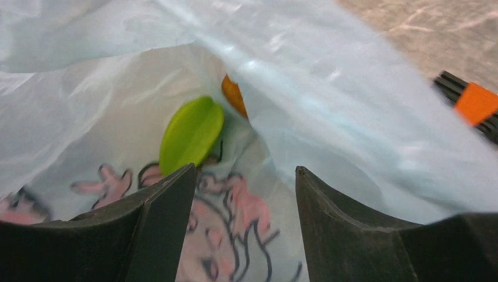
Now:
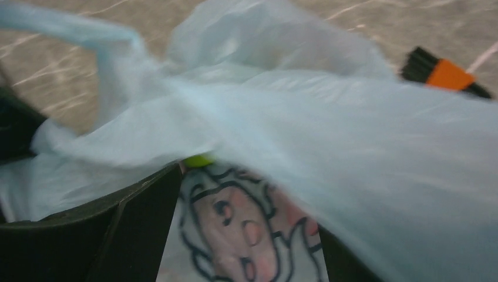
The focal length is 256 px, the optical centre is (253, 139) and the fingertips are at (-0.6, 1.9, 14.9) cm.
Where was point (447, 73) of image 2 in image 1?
[474, 98]
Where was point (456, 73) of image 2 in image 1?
[483, 98]
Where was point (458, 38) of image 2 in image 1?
[489, 59]
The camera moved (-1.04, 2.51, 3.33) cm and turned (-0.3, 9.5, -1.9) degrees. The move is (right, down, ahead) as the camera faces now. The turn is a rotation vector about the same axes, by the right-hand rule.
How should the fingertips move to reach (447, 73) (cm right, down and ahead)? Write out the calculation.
In image 1: (474, 98)
Lens distortion: small
With the camera's turn undone = (474, 98) rotated by (0.3, -9.5, 1.9) degrees = (410, 107)
Disparity in x = 410 - 447 = -37 px
Pixels from centre = 410 - 253 = 157 px
Depth = (focal length * move right - pixels from centre * move ahead) / disparity = (256 * (-1.04) - 157 * 3.33) / (-37) = (-266.24 - 522.81) / (-37) = -789.05 / (-37) = 21.3 cm
Right of the camera ≈ 16.4 cm
Down from the camera ≈ -5.6 cm
From the fingertips = (right, down, depth) - fingertips = (16.4, -5.6, 21.3) - (-0.6, 1.9, 14.9) = (17.0, -7.5, 6.4) cm
Between the fingers? no
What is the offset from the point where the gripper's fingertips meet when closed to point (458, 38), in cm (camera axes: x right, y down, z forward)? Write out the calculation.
In image 1: (489, 59)
Lens distortion: small
With the camera's turn undone = (489, 59) rotated by (0.3, -9.5, 1.9) degrees = (423, 74)
Disparity in y = 74 - 38 = 36 px
Pixels from centre = 74 - 139 = -65 px
Depth = (focal length * move down - pixels from centre * move ahead) / disparity = (256 * 2.51 - (-65) * 3.33) / 36 = (642.56 - (-216.45)) / 36 = 859.01 / 36 = 23.9 cm
Right of the camera ≈ 19.4 cm
Down from the camera ≈ -9.6 cm
From the fingertips = (right, down, depth) - fingertips = (19.4, -9.6, 23.9) - (-0.6, 1.9, 14.9) = (20.0, -11.5, 9.0) cm
Between the fingers? no
